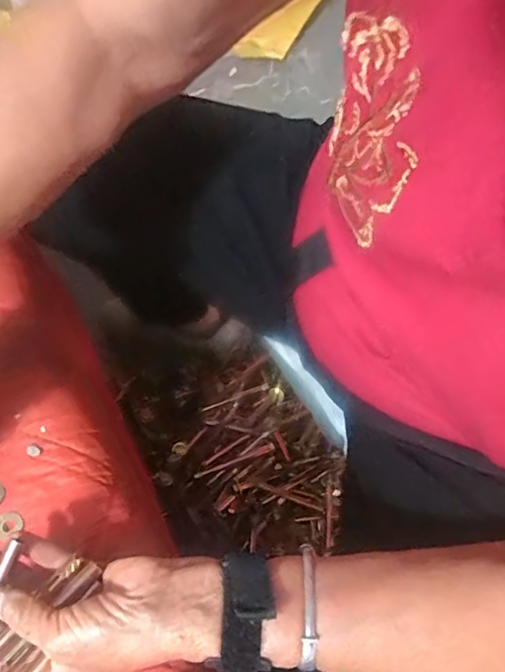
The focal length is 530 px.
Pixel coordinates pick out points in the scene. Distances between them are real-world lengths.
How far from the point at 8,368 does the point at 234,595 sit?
0.28 metres

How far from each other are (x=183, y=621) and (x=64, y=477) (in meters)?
0.16

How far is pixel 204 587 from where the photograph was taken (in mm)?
265

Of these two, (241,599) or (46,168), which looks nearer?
(241,599)

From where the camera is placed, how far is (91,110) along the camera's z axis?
313 millimetres

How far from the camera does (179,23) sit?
1.003 ft

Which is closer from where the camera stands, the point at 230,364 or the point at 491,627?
the point at 491,627

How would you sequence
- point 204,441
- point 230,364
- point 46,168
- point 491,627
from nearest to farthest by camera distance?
point 491,627
point 46,168
point 204,441
point 230,364

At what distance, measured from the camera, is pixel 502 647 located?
24.5cm

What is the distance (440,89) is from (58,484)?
32.1 cm

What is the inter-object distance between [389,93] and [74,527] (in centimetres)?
31.6

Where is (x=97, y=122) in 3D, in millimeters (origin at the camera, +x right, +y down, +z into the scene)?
(-88, -112, 319)

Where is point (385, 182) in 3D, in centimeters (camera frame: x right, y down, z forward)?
(6.4, -6.9, 28.7)

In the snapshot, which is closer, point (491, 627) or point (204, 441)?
point (491, 627)

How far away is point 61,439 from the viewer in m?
0.38

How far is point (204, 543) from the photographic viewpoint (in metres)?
0.60

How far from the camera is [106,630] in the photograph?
0.798 ft

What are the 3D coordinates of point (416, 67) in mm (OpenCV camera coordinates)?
(68, -108, 260)

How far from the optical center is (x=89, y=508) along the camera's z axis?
35.5 cm

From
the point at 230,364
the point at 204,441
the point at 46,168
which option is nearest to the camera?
the point at 46,168

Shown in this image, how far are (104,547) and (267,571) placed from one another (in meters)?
0.14

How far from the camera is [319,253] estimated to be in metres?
0.40
